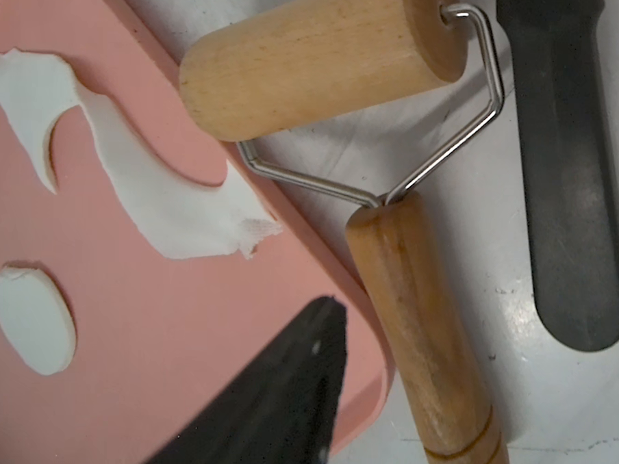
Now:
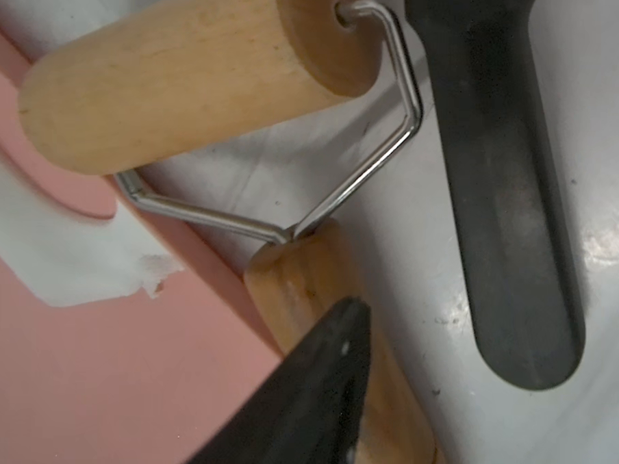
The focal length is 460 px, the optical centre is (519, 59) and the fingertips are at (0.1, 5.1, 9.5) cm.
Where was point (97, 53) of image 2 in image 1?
[249, 37]
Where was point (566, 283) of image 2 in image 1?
out of view
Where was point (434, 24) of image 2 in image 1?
[522, 25]
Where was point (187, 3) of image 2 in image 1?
out of view
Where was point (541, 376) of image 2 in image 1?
[592, 338]
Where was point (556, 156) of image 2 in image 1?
[614, 144]
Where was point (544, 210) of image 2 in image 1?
[604, 186]
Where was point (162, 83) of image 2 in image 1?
[302, 62]
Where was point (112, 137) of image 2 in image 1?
[254, 107]
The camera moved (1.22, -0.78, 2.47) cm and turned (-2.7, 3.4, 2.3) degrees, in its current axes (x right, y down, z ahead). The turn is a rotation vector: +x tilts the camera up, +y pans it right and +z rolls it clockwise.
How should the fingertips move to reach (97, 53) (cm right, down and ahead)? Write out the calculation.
Match in image 1: (249, 37)
Lens distortion: small
With the camera's turn undone = (249, 37) rotated by (2.7, -3.4, -2.3) degrees = (209, 26)
Parallax in x = 209 - 97 = 112 px
Pixels from centre = 209 - 519 = -310 px
Depth = (focal length * move right - pixels from centre * move ahead) / parallax = (460 * 1.22 - (-310) * 2.47) / 112 = (561.2 - (-765.7)) / 112 = 1326.9 / 112 = 11.8 cm
Right of the camera = (x - centre x) * depth / focal length = (97 - 519) * 11.8 / 460 = -10.8 cm
Down from the camera = (y - centre y) * depth / focal length = (53 - 59) * 11.8 / 460 = -0.2 cm
Offset = (right, down, depth) - fingertips = (-10.8, -0.2, 11.8) - (0.1, 5.1, 9.5) = (-10.9, -5.3, 2.3) cm
Is that point where the fingertips would close? no
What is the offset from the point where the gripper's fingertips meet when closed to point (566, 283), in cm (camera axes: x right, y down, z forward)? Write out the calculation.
Match in image 1: out of view, so can't triangulate
Estimated depth ≈ 12.7 cm
Right of the camera ≈ 1.3 cm
Down from the camera ≈ 5.8 cm
Offset = (right, down, depth) - fingertips = (1.3, 5.8, 12.7) - (0.1, 5.1, 9.5) = (1.2, 0.7, 3.2) cm
Is that point where the fingertips would close? no
